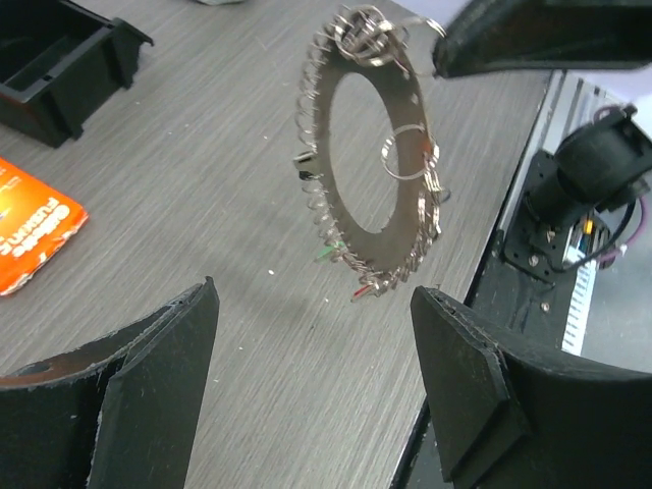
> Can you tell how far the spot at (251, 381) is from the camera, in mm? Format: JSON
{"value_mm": 354}
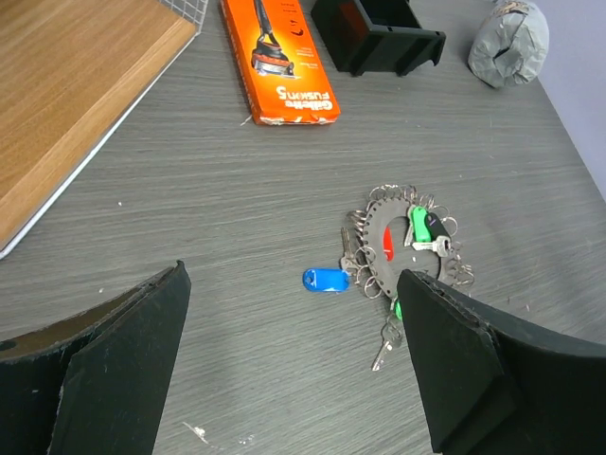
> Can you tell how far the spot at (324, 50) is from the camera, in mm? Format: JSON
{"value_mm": 490}
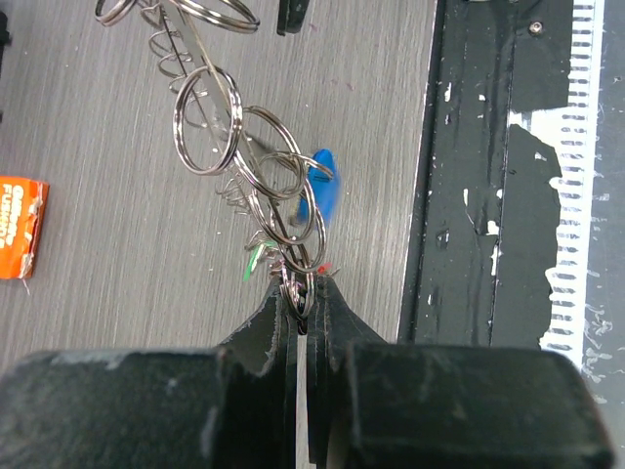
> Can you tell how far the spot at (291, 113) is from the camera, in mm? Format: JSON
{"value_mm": 360}
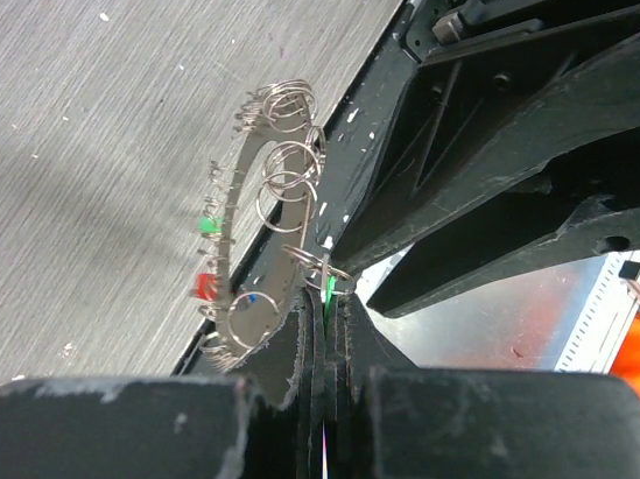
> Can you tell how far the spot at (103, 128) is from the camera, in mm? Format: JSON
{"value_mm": 351}
